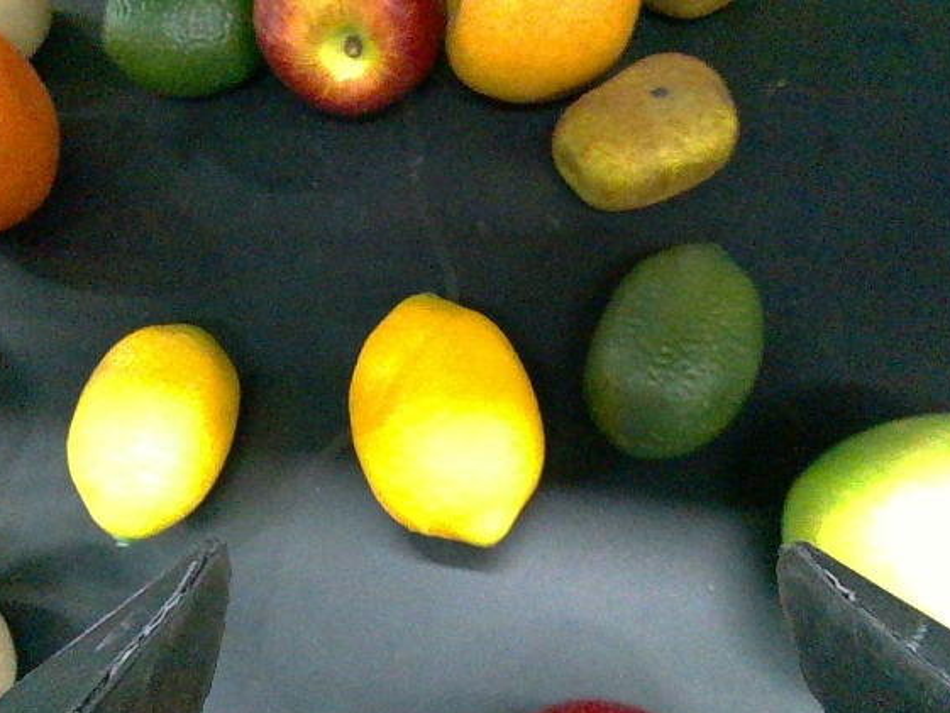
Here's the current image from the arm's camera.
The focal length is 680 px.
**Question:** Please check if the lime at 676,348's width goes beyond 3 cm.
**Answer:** yes

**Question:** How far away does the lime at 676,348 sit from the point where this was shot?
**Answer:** I'd estimate 215 mm.

